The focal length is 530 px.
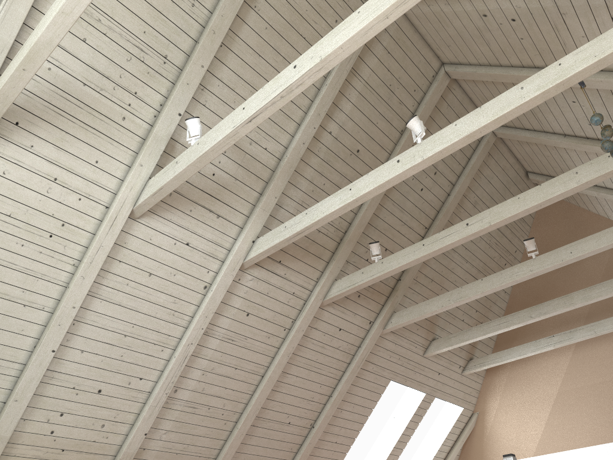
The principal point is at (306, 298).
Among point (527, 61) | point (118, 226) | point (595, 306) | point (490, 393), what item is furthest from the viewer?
point (490, 393)

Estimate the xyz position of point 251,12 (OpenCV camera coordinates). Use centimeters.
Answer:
(-22, -116, 213)

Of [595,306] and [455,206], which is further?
[595,306]

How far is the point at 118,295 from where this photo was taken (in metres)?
2.28

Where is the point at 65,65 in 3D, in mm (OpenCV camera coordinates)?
(-840, -812, 1836)

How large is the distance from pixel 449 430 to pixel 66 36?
12.9 ft

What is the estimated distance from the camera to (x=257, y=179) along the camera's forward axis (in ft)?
8.04

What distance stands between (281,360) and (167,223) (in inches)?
41.5

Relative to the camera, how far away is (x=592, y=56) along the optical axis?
165cm

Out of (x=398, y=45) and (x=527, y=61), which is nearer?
(x=527, y=61)

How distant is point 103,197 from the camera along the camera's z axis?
2.09m

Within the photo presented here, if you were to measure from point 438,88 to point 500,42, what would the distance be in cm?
48

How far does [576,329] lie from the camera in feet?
12.3

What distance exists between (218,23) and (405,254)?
4.42ft

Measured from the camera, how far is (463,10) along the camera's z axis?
7.51 feet

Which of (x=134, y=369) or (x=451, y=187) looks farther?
(x=451, y=187)

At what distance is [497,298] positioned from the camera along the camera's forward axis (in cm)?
408

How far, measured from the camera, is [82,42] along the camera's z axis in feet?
6.03

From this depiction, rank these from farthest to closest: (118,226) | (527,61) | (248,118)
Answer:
1. (527,61)
2. (118,226)
3. (248,118)

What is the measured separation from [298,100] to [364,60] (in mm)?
411

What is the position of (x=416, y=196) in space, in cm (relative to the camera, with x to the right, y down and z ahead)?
(65, -60, 311)

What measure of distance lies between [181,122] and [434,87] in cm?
142

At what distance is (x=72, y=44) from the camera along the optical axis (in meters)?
1.82
